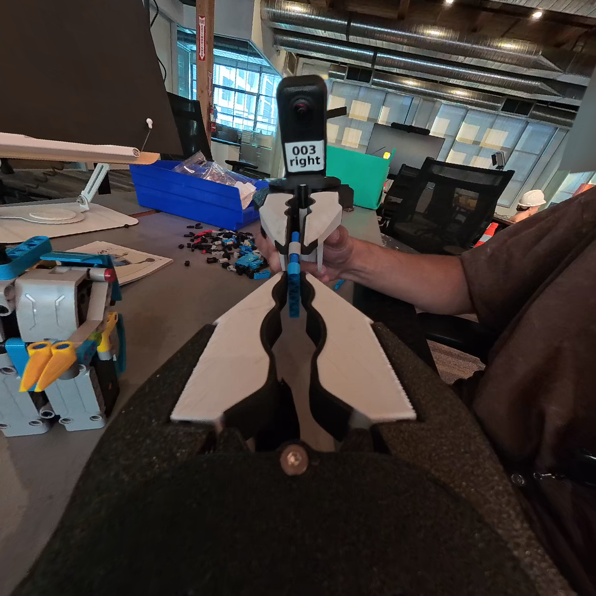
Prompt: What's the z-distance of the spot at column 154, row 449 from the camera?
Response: About 2.2 inches.

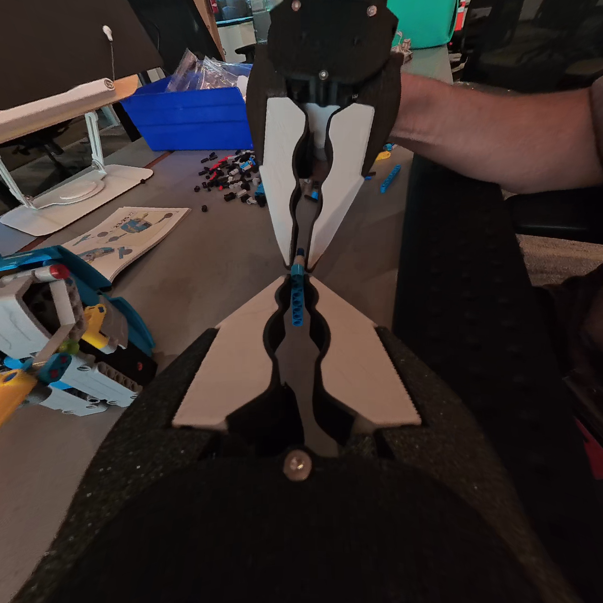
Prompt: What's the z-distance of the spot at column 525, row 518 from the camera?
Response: About 4.5 inches.

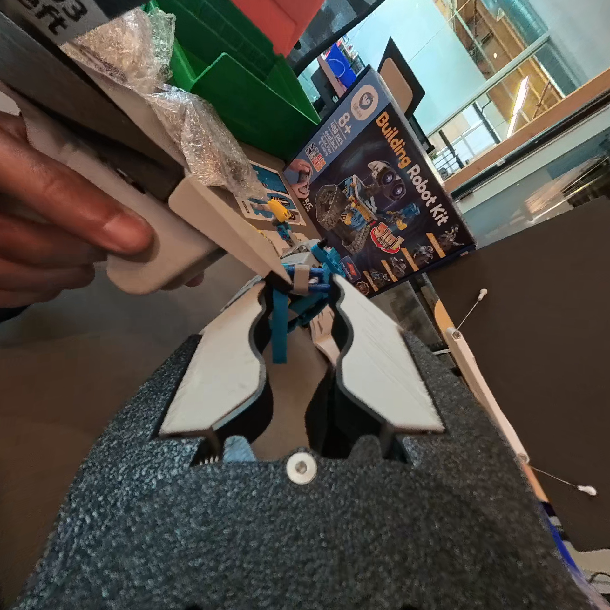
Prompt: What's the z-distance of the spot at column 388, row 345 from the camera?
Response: About 3.4 inches.

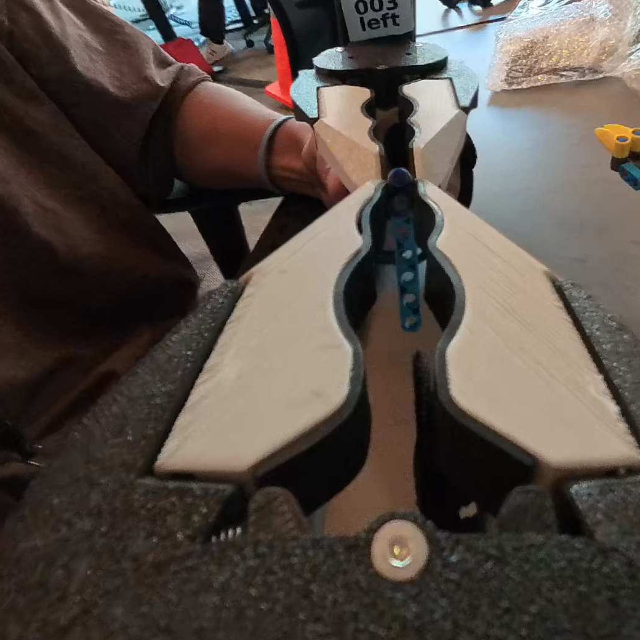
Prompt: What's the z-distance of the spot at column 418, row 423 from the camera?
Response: About 10.0 inches.

